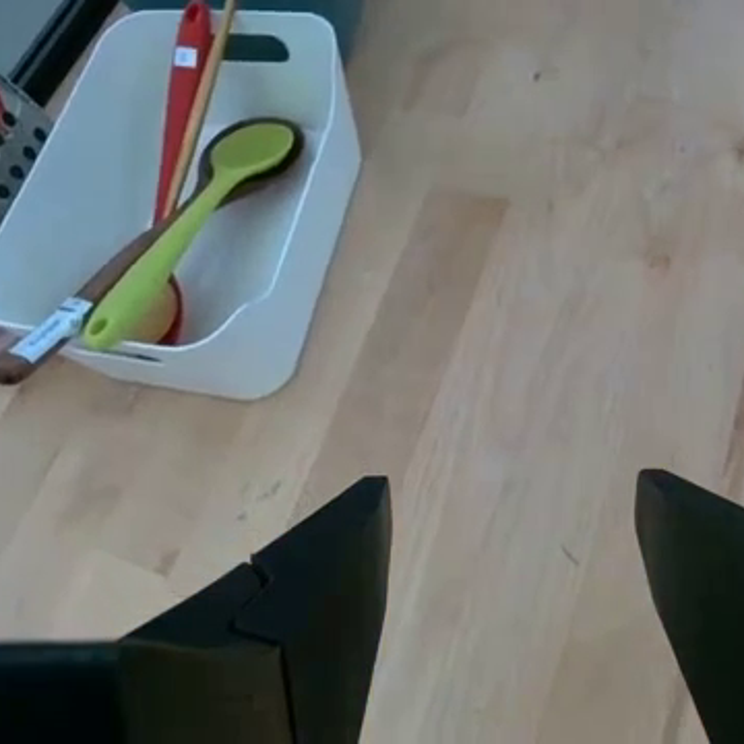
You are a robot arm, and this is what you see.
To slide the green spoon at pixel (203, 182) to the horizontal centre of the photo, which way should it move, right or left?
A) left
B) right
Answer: B
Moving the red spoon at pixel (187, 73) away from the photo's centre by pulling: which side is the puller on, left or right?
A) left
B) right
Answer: A
